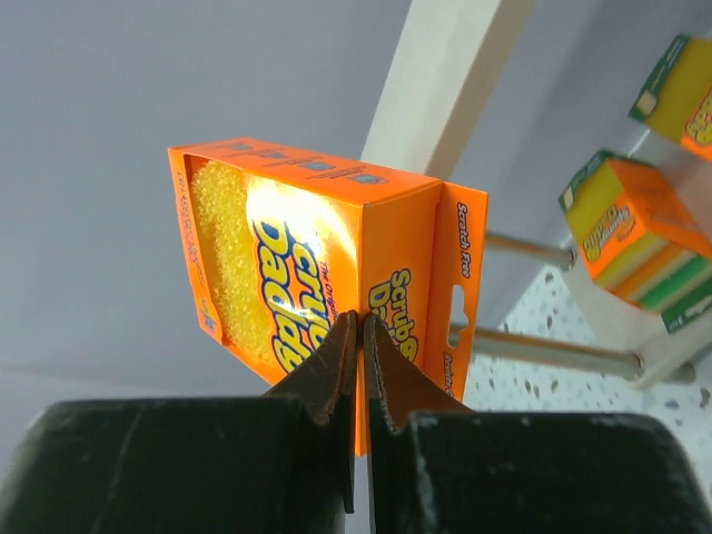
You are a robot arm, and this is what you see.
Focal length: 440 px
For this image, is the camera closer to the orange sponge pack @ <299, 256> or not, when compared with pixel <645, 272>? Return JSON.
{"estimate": true}
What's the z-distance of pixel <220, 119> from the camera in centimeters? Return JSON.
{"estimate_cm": 54.0}
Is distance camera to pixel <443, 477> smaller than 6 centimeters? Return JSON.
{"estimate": true}
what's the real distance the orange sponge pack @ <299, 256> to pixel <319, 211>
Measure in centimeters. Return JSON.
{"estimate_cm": 2.2}
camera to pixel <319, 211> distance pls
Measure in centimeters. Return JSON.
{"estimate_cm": 14.3}
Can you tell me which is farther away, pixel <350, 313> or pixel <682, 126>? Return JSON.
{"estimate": "pixel <682, 126>"}
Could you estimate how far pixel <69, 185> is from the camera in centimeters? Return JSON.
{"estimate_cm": 59.8}
